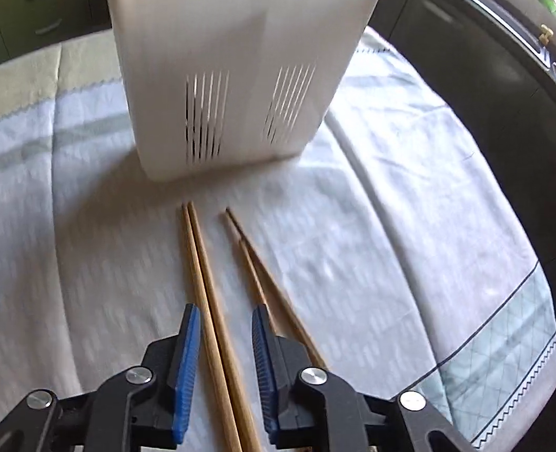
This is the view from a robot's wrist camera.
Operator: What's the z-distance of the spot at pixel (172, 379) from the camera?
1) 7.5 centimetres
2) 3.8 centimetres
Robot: 1
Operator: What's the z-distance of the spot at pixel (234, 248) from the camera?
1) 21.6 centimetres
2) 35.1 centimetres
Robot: 1
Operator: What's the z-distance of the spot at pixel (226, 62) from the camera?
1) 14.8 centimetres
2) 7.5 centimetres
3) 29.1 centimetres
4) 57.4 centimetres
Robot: 1
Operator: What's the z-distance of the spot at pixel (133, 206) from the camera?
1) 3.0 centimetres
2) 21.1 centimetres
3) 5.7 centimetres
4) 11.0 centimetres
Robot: 2
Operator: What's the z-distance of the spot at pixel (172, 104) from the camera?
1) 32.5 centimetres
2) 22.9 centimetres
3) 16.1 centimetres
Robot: 3
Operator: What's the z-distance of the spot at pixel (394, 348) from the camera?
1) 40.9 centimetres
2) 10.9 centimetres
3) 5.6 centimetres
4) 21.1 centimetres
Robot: 4
